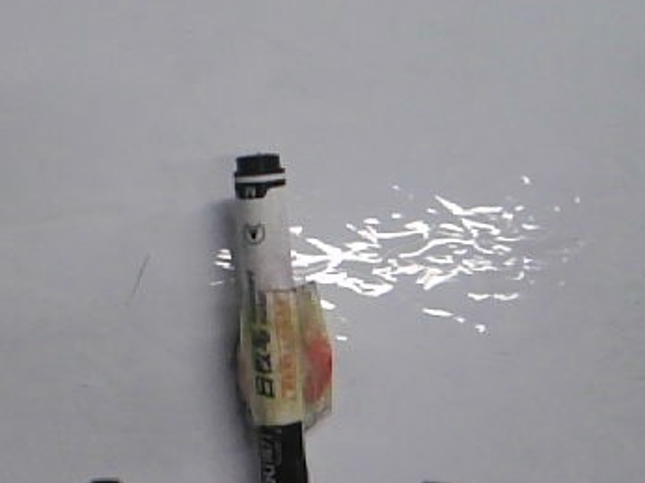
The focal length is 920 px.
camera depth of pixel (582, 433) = 31.0 centimetres
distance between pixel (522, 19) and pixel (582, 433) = 13.6 centimetres
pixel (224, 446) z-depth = 28.7 centimetres
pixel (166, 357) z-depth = 28.3 centimetres
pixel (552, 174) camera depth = 30.2 centimetres
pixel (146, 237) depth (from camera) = 28.0 centimetres
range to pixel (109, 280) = 27.8 centimetres
